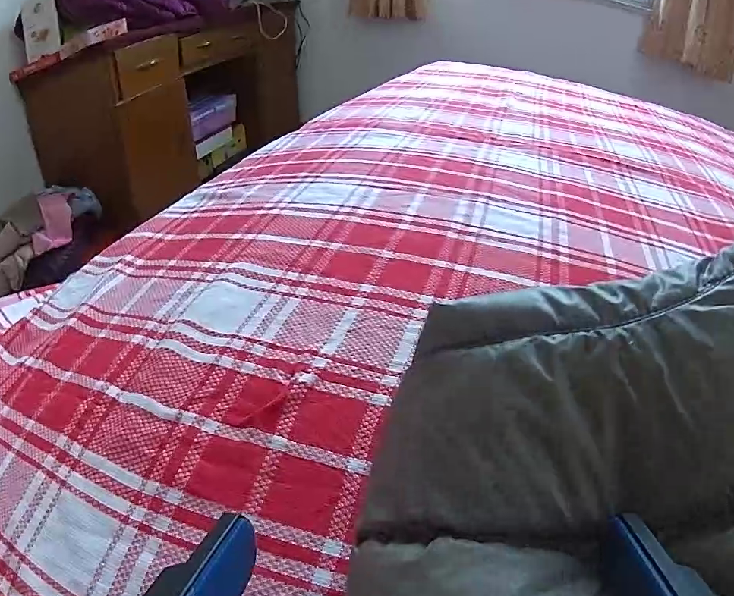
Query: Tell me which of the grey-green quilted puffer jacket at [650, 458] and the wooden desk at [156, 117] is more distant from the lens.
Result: The wooden desk
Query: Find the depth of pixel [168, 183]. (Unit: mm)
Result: 1466mm
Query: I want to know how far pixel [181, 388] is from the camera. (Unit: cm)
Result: 24.4cm
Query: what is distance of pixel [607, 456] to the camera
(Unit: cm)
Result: 10.2cm
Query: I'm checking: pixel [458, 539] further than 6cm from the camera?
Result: Yes
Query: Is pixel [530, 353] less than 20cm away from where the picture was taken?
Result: Yes
